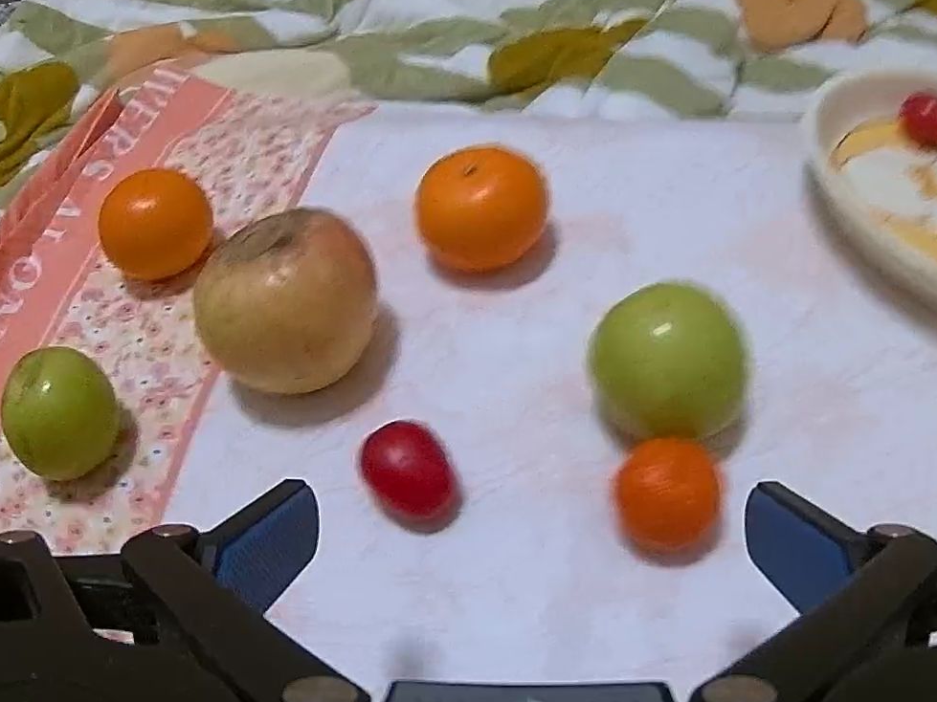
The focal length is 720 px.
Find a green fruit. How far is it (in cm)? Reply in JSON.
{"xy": [62, 419], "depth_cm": 22.5}
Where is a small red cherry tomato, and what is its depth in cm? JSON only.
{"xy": [924, 113], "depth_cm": 34.6}
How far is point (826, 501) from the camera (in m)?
0.230
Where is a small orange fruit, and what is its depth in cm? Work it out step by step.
Position in the image: (481, 204)
Edges: (415, 208), (547, 208)
Size in the image = 547 - 415 = 132 px
Real size ≈ 5.5 cm
Distance from the camera = focal length × real size / size in the image = 720 × 5.5 / 132 = 30.0 cm
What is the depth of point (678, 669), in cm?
19.6
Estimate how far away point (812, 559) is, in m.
0.106
